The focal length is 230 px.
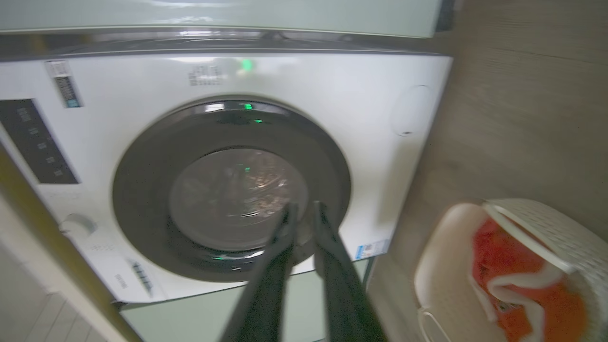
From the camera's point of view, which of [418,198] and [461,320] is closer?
[461,320]

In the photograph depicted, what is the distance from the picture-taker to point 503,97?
0.379 metres

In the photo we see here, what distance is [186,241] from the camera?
51.6cm

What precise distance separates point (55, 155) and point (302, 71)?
0.435 m

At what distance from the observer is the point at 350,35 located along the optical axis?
16.50 inches

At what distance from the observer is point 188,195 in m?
0.475

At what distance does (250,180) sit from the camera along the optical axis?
50.8 centimetres

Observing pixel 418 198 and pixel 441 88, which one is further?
pixel 418 198

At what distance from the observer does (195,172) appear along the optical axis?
0.455 m

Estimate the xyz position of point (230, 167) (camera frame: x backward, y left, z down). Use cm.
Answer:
(-47.5, 14.5, -0.3)

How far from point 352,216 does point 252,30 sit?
0.466 m

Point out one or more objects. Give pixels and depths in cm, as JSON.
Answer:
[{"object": "basket", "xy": [447, 266], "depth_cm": 43.2}]

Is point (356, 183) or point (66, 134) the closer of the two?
point (66, 134)

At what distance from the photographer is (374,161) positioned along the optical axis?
533 millimetres

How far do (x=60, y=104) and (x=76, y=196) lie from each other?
6.77 inches

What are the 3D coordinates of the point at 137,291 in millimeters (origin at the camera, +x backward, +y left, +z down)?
(-587, 422, 315)

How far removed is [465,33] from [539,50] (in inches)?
5.81

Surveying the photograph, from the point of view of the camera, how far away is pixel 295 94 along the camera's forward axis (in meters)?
0.427
